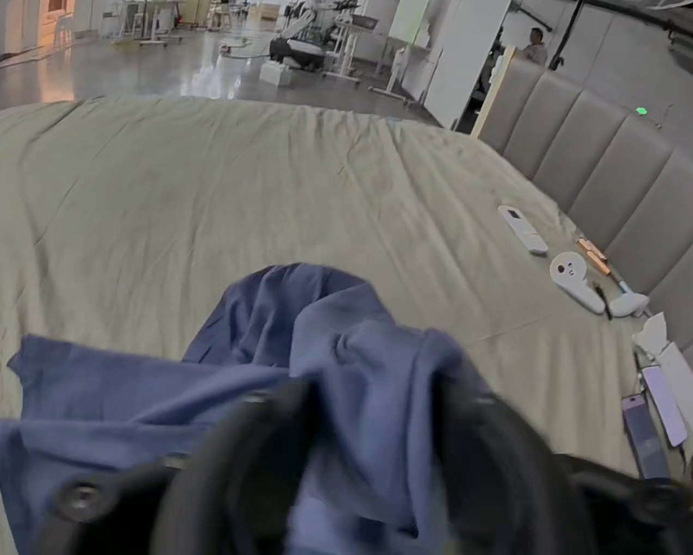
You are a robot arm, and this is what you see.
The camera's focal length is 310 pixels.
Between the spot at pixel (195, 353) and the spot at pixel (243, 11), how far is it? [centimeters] 687.4 centimetres
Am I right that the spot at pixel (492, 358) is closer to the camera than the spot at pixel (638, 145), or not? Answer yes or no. yes
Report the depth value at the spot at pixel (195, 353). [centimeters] 24.9 centimetres
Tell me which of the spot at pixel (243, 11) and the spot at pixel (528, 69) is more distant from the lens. the spot at pixel (243, 11)
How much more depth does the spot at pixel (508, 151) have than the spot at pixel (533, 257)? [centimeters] 34.6 centimetres
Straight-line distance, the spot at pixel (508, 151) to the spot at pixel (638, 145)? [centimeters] 44.2 centimetres
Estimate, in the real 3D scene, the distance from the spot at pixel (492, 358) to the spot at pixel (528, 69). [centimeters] 92.7 centimetres
